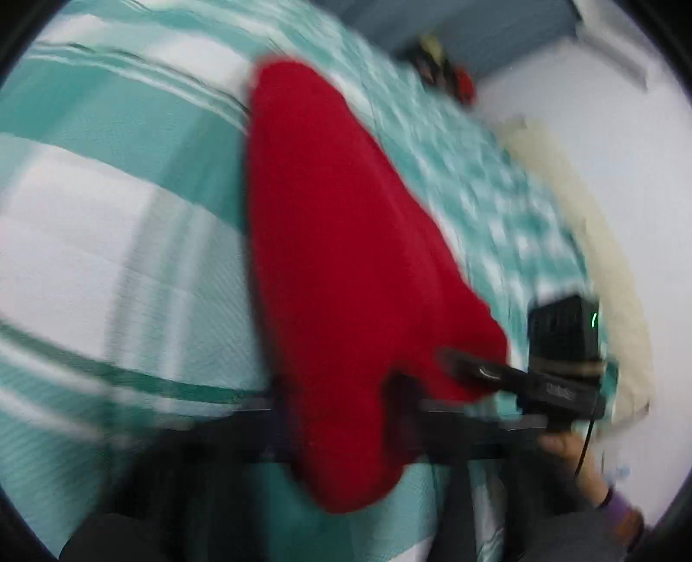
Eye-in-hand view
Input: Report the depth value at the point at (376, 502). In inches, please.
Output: 3.8 inches
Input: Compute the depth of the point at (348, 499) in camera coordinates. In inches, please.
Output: 3.5 inches
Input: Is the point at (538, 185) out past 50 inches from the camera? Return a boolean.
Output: False
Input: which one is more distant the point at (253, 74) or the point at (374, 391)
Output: The point at (253, 74)
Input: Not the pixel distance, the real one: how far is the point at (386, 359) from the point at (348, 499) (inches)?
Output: 2.7 inches
